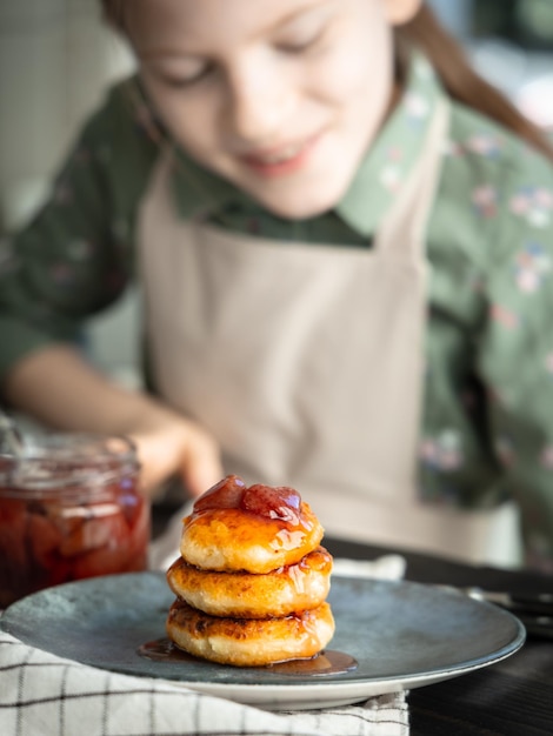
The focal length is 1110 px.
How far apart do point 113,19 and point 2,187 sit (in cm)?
267

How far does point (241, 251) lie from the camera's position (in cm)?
130

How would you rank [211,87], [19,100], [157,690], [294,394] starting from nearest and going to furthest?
[157,690] < [211,87] < [294,394] < [19,100]

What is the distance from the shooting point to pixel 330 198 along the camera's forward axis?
1.16 meters

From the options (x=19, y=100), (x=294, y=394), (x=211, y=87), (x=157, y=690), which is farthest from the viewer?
(x=19, y=100)

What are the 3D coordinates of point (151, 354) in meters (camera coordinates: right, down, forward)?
(-0.17, -0.02, 1.49)

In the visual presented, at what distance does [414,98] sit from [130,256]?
459 millimetres

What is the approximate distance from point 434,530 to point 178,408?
363 millimetres

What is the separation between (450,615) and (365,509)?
0.64 m

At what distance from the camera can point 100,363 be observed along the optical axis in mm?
3199

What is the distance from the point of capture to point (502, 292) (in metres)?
1.17

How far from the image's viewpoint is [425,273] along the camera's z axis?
1198 mm

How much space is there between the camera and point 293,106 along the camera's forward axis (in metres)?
1.05

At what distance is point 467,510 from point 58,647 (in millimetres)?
780

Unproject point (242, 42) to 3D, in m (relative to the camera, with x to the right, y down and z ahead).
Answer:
(-0.03, -0.29, 0.98)

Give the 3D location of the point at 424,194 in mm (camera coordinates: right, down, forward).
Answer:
(163, -192, 1227)

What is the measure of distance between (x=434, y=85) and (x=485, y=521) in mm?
512

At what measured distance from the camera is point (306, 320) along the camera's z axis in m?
1.27

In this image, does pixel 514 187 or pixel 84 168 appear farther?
pixel 84 168

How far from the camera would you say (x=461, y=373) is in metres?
1.24

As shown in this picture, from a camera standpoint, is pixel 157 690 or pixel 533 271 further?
pixel 533 271

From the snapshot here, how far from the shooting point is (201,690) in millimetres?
521

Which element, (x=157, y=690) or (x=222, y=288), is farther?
(x=222, y=288)
